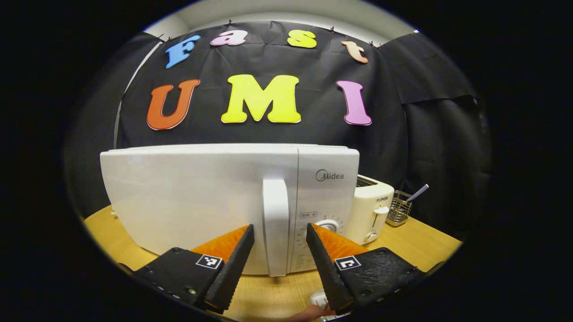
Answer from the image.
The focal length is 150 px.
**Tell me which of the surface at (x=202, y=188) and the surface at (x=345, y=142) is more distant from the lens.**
The surface at (x=345, y=142).

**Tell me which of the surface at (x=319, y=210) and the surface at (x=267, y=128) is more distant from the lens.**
The surface at (x=267, y=128).

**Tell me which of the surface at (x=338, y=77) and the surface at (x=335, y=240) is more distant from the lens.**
The surface at (x=338, y=77).

